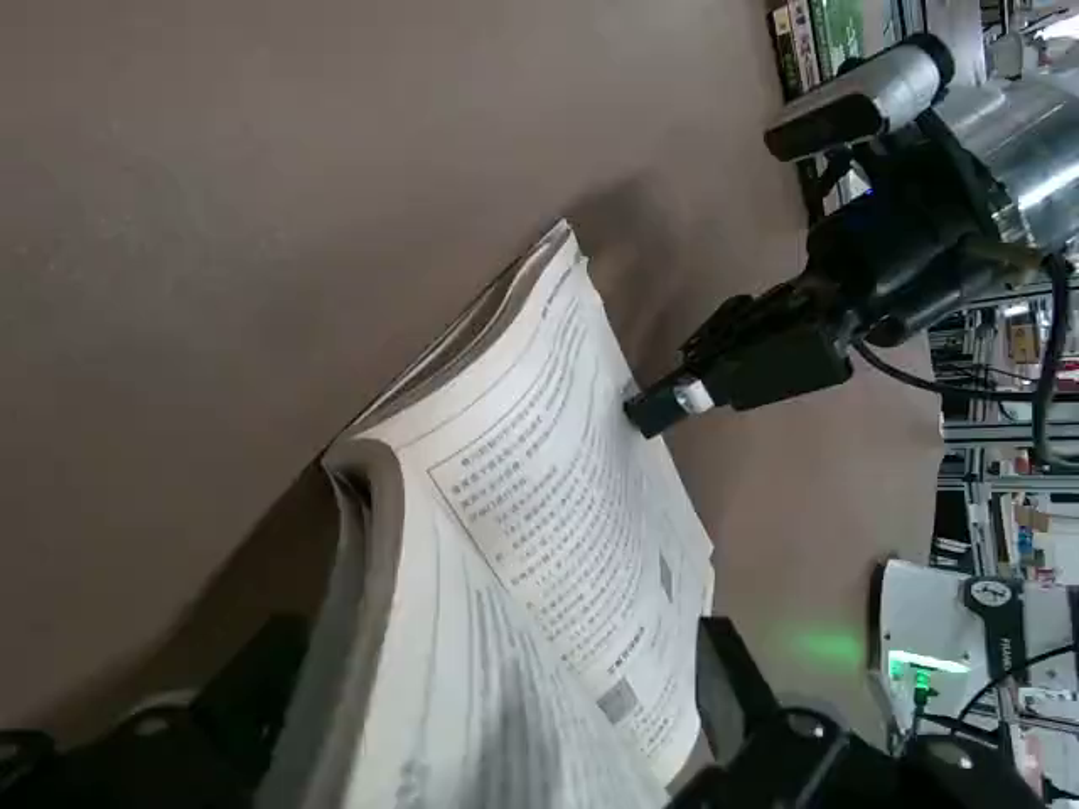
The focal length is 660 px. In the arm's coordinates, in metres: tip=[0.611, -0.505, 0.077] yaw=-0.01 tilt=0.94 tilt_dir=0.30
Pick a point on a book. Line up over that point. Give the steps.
Book: pixel (503, 653)
Spot straight below the gripper: (448, 615)
Offset right in the picture: about 0.022 m
Offset up in the picture: about -0.014 m
Picture right, in the arm's axes = (cos(yaw), sin(yaw)) = (cos(-0.01), sin(-0.01)) = (1.000, -0.010)
Picture up, in the arm's axes = (-sin(yaw), cos(yaw)) = (0.010, 1.000)
Move = offset right * picture right + offset up * picture up = 0.022 * (1.000, -0.010) + (-0.014) * (0.010, 1.000) = (0.022, -0.014) m
Goal = tip + move = (0.611, -0.505) + (0.022, -0.014) = (0.633, -0.519) m
Distance to move = sqrt(0.022^2 + (-0.014)^2) = 0.026 m
Lined up already (within 0.02 m)? 0.026 >= 0.02, so no
